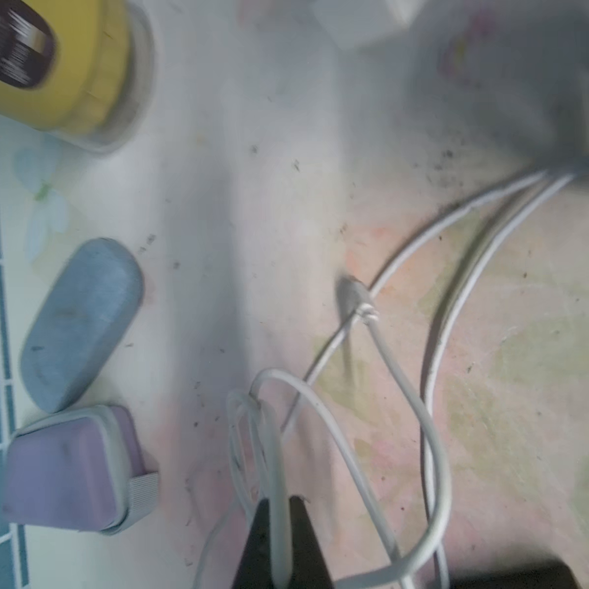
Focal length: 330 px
**Question:** Planning a pinch grasp on the blue case seen at 93,301: how wide is it? (in cm)
**Answer:** 6.6 cm

**Question:** Now find how far the purple case seen at 80,483 is from the blue case seen at 93,301. (in cm)
**Answer:** 11.4 cm

**Question:** Report the depth value at the blue case seen at 93,301. (in cm)
**Answer:** 23.0 cm

